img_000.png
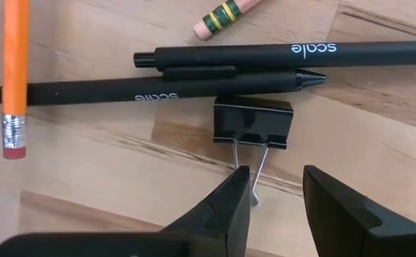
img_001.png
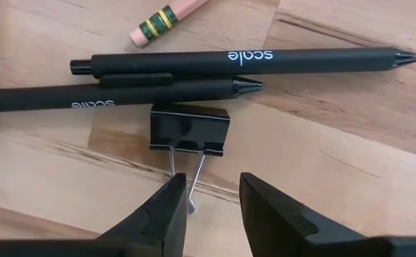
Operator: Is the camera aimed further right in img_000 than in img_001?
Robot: no
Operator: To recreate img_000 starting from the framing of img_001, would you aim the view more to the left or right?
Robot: left
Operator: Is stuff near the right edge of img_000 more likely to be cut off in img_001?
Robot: no
